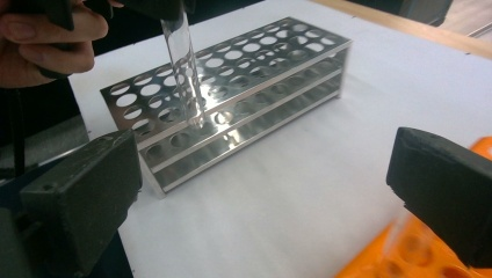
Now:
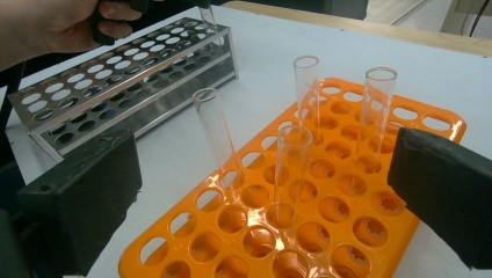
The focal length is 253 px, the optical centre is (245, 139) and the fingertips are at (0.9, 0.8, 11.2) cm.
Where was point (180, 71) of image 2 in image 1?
[285, 85]
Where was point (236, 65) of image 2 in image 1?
[342, 84]
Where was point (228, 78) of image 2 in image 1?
[330, 97]
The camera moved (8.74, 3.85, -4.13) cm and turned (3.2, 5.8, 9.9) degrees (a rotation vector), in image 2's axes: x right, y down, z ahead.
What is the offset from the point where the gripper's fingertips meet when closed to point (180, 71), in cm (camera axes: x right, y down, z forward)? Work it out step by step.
Match in image 1: (285, 85)
Lens distortion: small
With the camera's turn undone = (285, 85) rotated by (-3.2, -5.8, -9.9) degrees = (250, 96)
Parallax in x = 250 - 180 = 70 px
Pixels from centre = 250 - 245 = 5 px
Depth = (focal length × move right - pixels from centre × move ahead) / parallax = (253 × 8.74 - 5 × (-4.13)) / 70 = (2211.22 - (-20.65)) / 70 = 2231.87 / 70 = 31.9 cm
Right of the camera = (x - centre x) × depth / focal length = (180 - 245) × 31.9 / 253 = -8.2 cm
Down from the camera = (y - centre y) × depth / focal length = (71 - 139) × 31.9 / 253 = -8.6 cm
Offset = (right, down, depth) - fingertips = (-8.2, -8.6, 31.9) - (0.9, 0.8, 11.2) = (-9.1, -9.4, 20.7) cm
Between the fingers? no
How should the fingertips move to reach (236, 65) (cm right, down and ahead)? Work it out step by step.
Match in image 1: (342, 84)
Lens distortion: small
With the camera's turn undone = (342, 84) rotated by (-3.2, -5.8, -9.9) degrees = (304, 87)
Parallax in x = 304 - 236 = 68 px
Pixels from centre = 304 - 245 = 59 px
Depth = (focal length × move right - pixels from centre × move ahead) / parallax = (253 × 8.74 - 59 × (-4.13)) / 68 = (2211.22 - (-243.67)) / 68 = 2454.89 / 68 = 36.1 cm
Right of the camera = (x - centre x) × depth / focal length = (236 - 245) × 36.1 / 253 = -1.3 cm
Down from the camera = (y - centre y) × depth / focal length = (65 - 139) × 36.1 / 253 = -10.6 cm
Offset = (right, down, depth) - fingertips = (-1.3, -10.6, 36.1) - (0.9, 0.8, 11.2) = (-2.2, -11.4, 24.9) cm
Between the fingers? no
